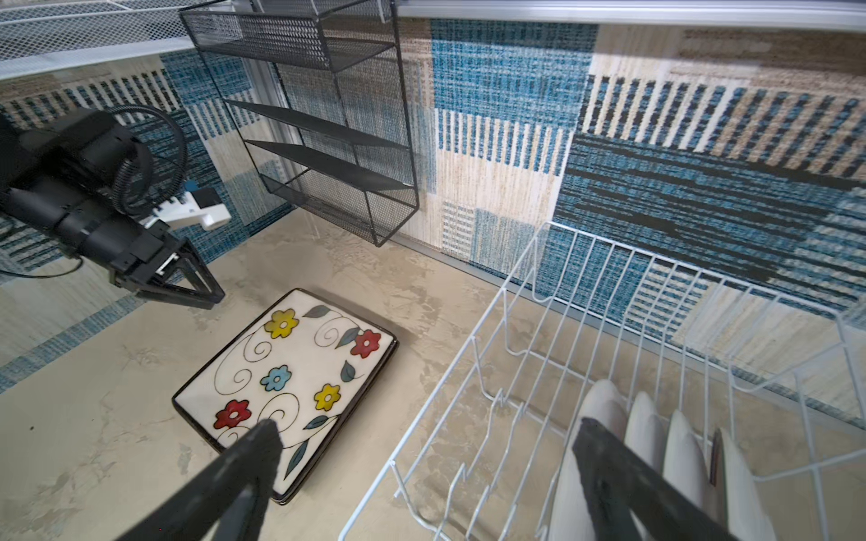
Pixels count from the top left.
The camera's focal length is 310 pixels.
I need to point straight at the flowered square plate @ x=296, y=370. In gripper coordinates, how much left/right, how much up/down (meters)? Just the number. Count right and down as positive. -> -0.185, 0.218
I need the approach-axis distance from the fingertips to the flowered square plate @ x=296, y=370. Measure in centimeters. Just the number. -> 25.2
